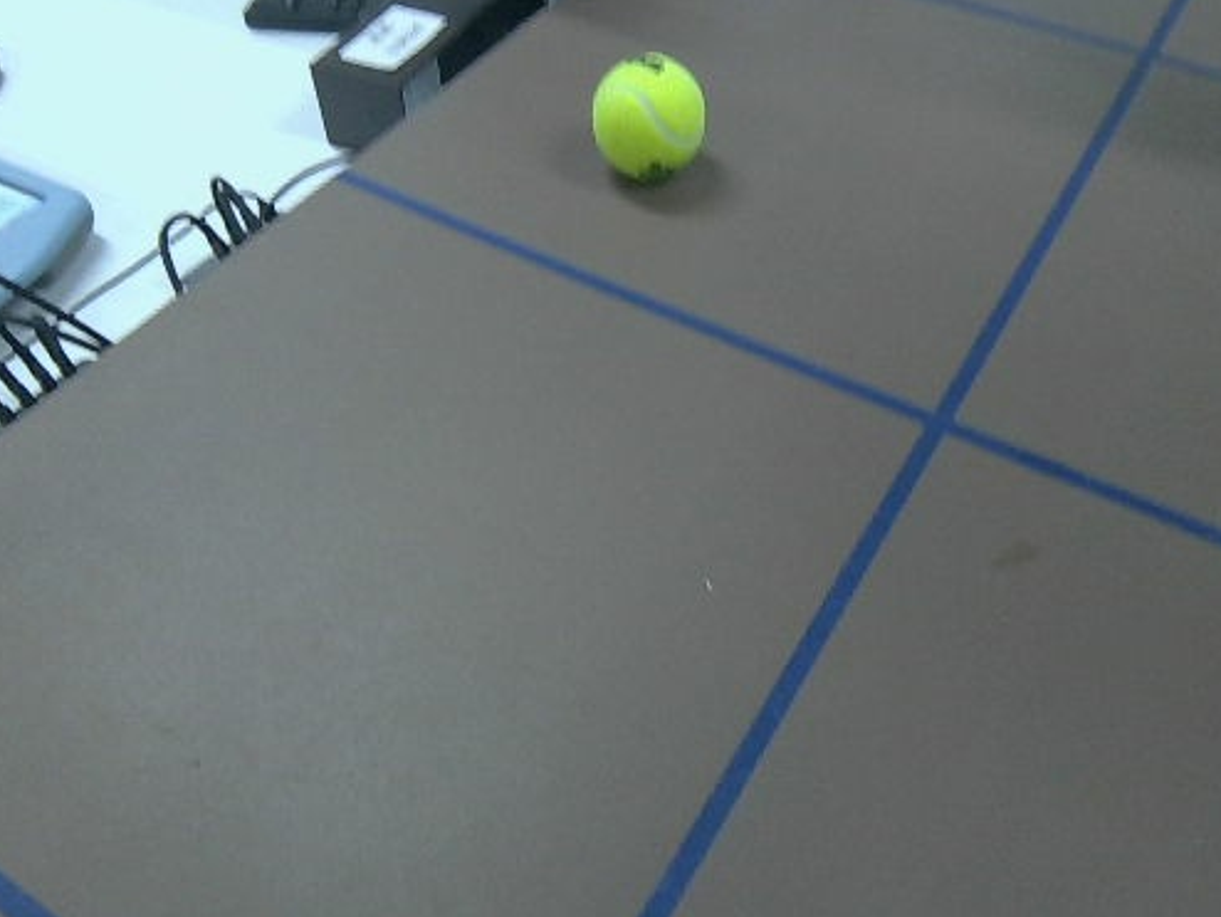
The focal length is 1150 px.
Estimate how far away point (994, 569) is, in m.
0.593
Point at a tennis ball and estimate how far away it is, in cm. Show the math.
Location: (646, 100)
Endpoints: (618, 66), (681, 169)
Span in the image = sqrt((681 - 618)**2 + (169 - 66)**2) = 121 px
Physical span ~ 8.1 cm
Depth = focal length * physical span / span in the image = 1150 * 8.1 / 121 = 77.0 cm
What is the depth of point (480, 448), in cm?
65.3
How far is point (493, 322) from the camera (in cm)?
73.0
